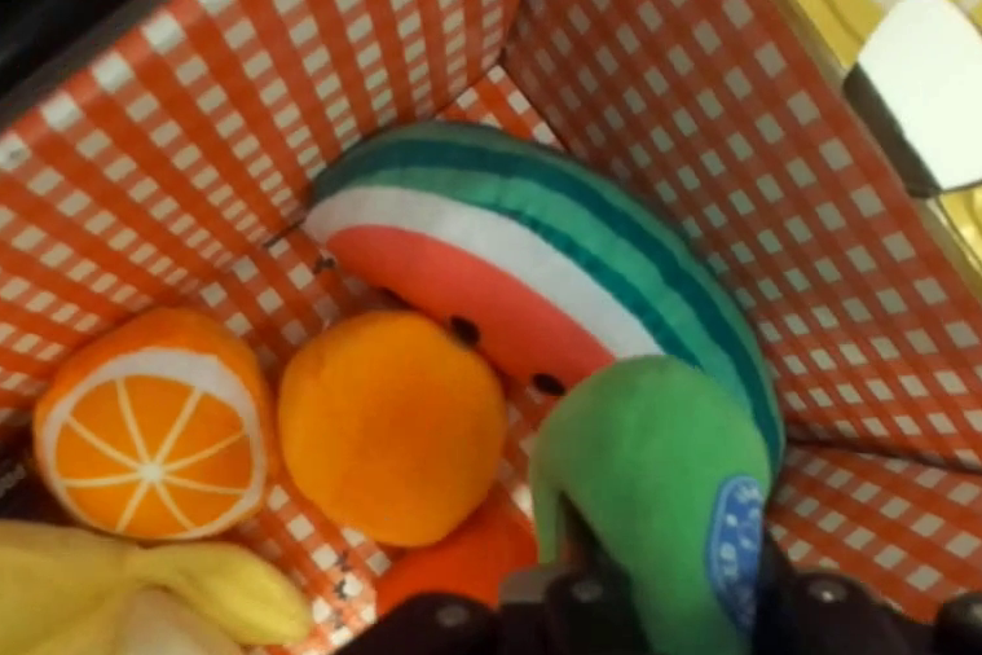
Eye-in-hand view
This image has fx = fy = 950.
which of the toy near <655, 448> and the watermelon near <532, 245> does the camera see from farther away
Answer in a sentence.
Of the toy near <655, 448> and the watermelon near <532, 245>, the one with the larger depth is the watermelon.
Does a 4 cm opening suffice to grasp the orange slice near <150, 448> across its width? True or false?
False
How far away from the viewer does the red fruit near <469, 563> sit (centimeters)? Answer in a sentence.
From the viewpoint of this photo, the red fruit near <469, 563> is 22.4 cm away.
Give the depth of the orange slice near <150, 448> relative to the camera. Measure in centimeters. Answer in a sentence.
The estimated depth of the orange slice near <150, 448> from the camera is 20.9 cm.
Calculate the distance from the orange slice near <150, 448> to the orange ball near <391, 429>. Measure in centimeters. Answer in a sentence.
The segment joining the orange slice near <150, 448> and the orange ball near <391, 429> has a length of 5.3 cm.
